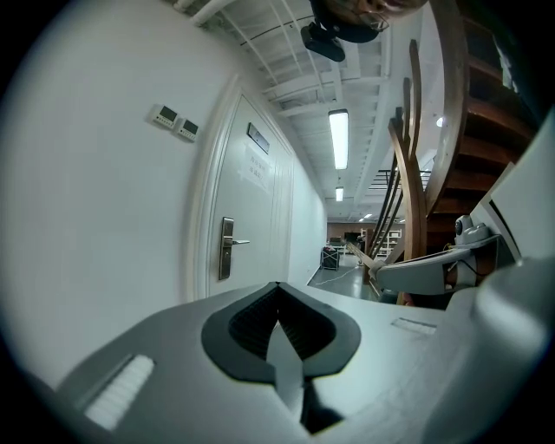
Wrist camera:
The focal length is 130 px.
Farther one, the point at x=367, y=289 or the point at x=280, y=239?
The point at x=367, y=289
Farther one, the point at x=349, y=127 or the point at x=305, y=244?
The point at x=305, y=244
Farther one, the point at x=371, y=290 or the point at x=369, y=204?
The point at x=369, y=204
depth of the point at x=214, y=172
~56 cm
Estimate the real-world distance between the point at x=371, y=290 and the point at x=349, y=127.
~290 cm
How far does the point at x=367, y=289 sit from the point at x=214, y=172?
~315 cm
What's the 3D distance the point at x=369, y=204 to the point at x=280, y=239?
~333 cm
